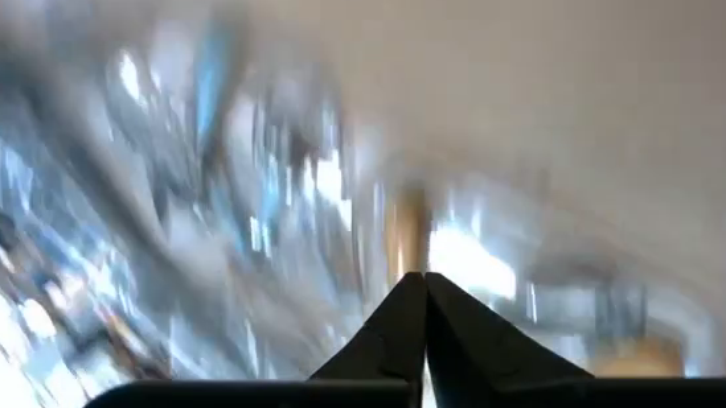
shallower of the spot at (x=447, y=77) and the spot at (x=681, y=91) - the spot at (x=681, y=91)
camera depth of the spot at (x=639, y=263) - 13 cm
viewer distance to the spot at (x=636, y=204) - 12 cm
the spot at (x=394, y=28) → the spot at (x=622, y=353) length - 14 cm
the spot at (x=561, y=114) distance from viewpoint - 12 cm
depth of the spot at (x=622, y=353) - 15 cm
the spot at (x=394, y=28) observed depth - 14 cm
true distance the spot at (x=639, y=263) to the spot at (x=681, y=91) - 6 cm
